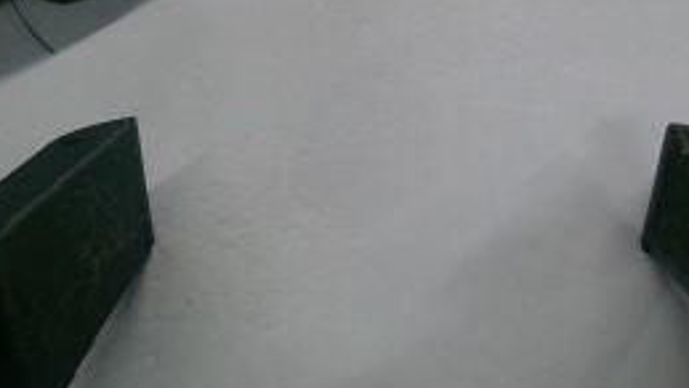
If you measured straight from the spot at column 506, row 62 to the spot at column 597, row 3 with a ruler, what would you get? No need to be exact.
0.03 metres.
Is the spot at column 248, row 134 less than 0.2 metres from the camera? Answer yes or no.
Yes.
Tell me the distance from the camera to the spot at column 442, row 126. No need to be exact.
0.11 metres.
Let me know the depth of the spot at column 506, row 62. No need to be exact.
0.11 metres.
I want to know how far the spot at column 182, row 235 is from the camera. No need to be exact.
0.10 metres.
